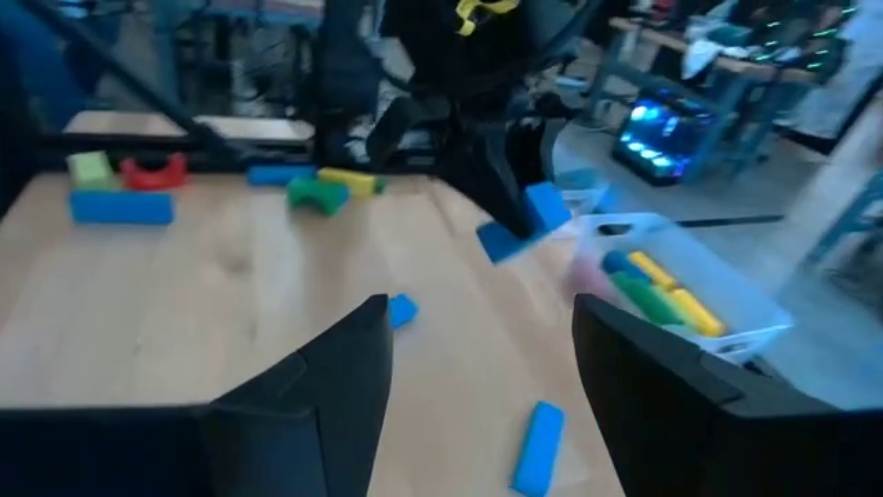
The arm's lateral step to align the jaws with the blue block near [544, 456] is 6.9 cm right.
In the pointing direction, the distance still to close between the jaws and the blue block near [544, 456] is 16.6 cm.
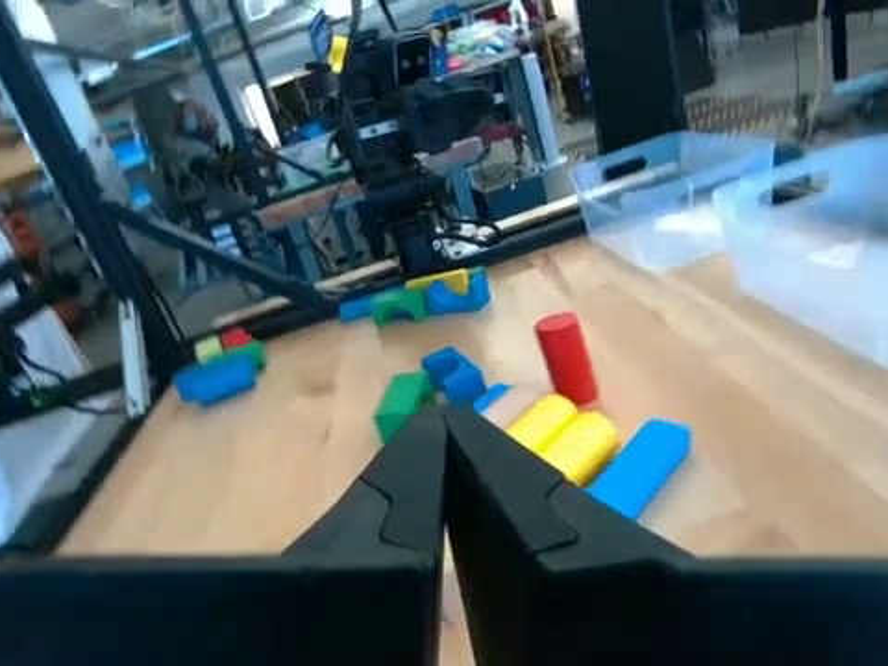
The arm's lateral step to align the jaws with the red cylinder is 10.4 cm right.
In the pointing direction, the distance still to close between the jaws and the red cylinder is 27.4 cm.
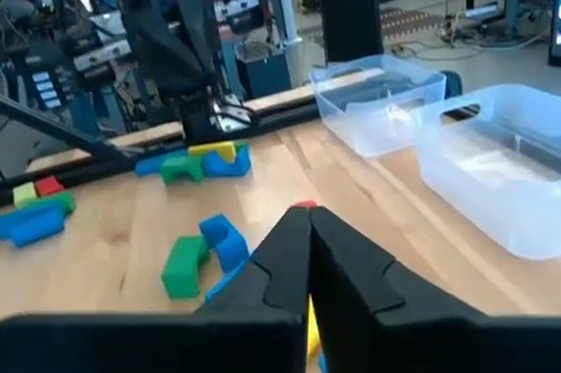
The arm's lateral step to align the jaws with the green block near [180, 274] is 8.9 cm left.
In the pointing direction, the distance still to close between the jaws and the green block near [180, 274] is 24.0 cm.
